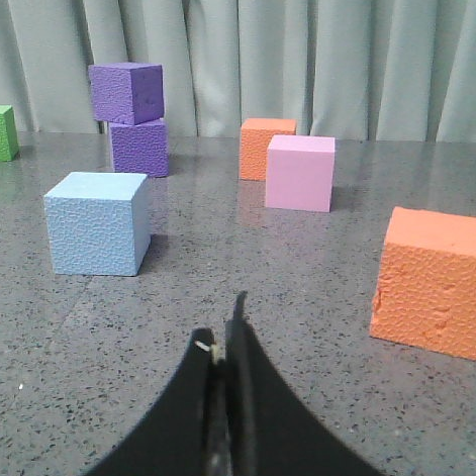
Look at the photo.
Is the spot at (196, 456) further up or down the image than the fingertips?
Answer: Down
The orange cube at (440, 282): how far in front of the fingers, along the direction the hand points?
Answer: ~12.4 cm
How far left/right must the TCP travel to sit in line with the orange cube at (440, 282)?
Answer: Right by 11.1 cm
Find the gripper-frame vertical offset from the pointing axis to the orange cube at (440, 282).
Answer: Down by 4.1 cm
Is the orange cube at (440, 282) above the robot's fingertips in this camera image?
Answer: Yes
